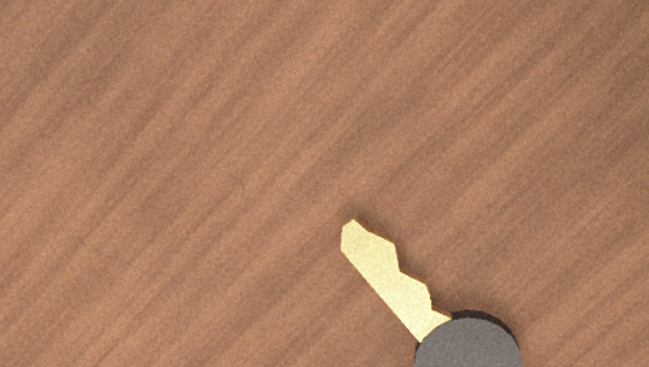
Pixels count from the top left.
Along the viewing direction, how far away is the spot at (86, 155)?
141 mm.
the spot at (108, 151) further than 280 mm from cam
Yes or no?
No.
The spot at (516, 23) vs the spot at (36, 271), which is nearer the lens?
The spot at (516, 23).
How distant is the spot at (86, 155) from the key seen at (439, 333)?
66 mm.
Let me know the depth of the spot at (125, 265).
146 mm.
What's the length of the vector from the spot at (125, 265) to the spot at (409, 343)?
51 mm.
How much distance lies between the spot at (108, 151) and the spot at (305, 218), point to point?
34 mm.
